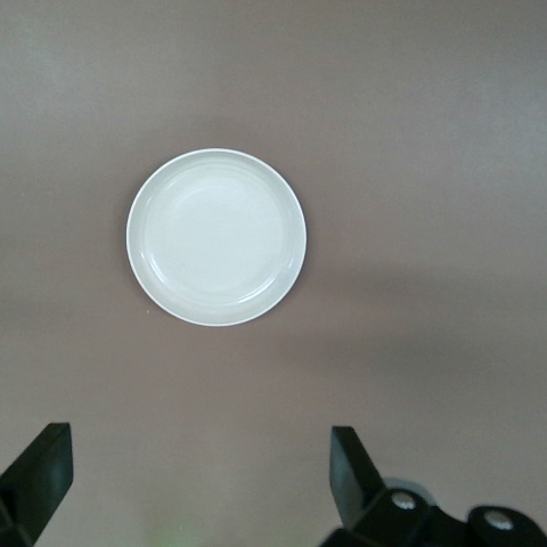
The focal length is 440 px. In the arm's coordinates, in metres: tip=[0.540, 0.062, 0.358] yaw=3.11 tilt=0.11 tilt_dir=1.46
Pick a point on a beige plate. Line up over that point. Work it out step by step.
Beige plate: pixel (217, 238)
Where the gripper would land: (224, 256)
Offset right in the picture ≈ -0.008 m
Offset up in the picture ≈ 0.021 m
Picture right, in the arm's axes = (cos(yaw), sin(yaw)) = (cos(3.11), sin(3.11)) = (-1.000, 0.032)
Picture up, in the arm's axes = (-sin(yaw), cos(yaw)) = (-0.032, -1.000)
Move = offset right * picture right + offset up * picture up = -0.008 * (-1.000, 0.032) + 0.021 * (-0.032, -1.000) = (0.007, -0.021) m
Goal = tip + move = (0.540, 0.062) + (0.007, -0.021) = (0.547, 0.041) m
Length of the move = sqrt(0.007^2 + (-0.021)^2) = 0.022 m
Lined up to begin with (within 0.02 m)? 0.022 >= 0.02, so no
